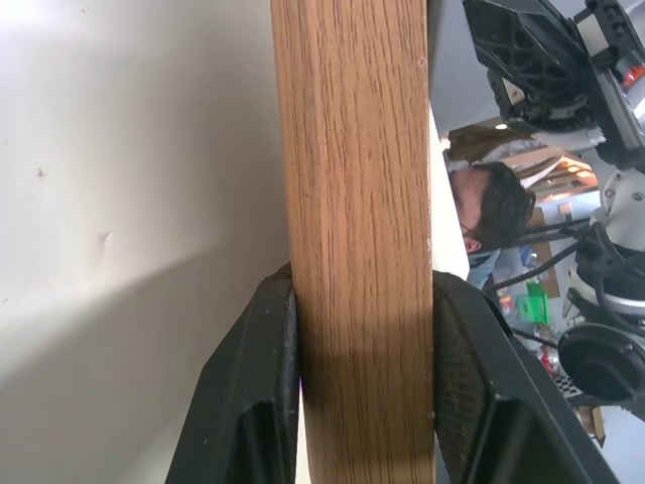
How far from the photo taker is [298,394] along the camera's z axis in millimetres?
74

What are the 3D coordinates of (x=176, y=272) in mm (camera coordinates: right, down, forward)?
(-38, 8, 104)

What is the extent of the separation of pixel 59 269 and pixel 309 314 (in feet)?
0.170

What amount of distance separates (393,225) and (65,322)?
0.221ft

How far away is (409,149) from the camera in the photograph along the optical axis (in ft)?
0.237

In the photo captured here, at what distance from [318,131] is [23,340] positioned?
0.217 ft

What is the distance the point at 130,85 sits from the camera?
4.08 inches

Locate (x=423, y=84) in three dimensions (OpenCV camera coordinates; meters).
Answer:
(0.018, -0.029, 0.072)

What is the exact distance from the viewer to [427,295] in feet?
0.239

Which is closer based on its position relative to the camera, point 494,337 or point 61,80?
point 494,337

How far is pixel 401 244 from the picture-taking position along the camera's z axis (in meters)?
0.072

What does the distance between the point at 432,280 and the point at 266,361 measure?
0.037m

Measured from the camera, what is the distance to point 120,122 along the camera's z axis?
0.099 metres

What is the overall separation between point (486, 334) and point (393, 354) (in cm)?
1.7

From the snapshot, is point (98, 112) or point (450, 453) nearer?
point (450, 453)

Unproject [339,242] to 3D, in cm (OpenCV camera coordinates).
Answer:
(0.3, 0.0, 7.2)

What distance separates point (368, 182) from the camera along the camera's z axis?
0.072m

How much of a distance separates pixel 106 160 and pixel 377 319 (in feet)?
0.240

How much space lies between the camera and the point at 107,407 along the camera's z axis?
0.082 meters

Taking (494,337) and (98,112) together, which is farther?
(98,112)

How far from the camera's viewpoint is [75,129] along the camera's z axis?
0.290ft
